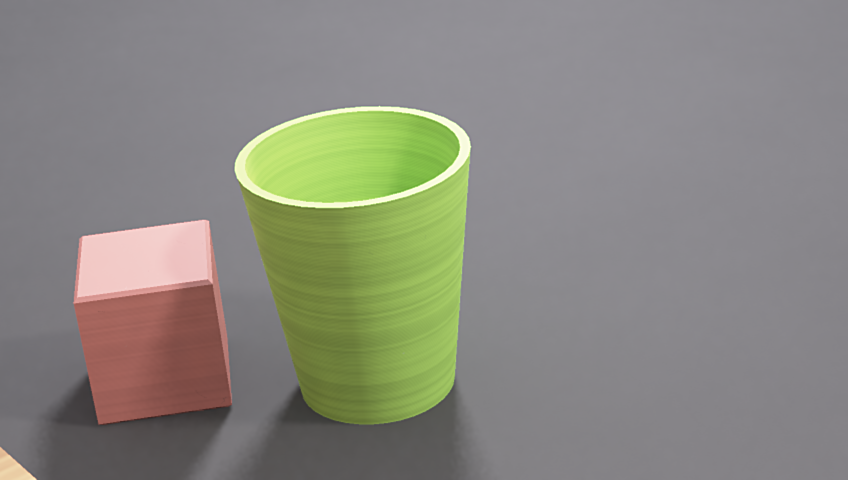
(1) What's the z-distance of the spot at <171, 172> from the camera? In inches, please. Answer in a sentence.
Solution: The spot at <171, 172> lies at roughly 27.7 inches from the camera.
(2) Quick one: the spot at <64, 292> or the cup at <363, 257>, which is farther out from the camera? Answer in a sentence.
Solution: Of the cup at <363, 257> and the spot at <64, 292>, the camera is farther from the spot at <64, 292>.
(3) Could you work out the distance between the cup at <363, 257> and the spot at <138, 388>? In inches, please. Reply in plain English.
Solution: Straight-line distance, the cup at <363, 257> to the spot at <138, 388>: 3.7 inches.
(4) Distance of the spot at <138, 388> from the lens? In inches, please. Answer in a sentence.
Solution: The z-distance from the camera to the spot at <138, 388> is 20.9 inches.
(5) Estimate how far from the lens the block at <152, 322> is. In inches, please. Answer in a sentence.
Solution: Looking through the camera, the block at <152, 322> is about 20.5 inches away.
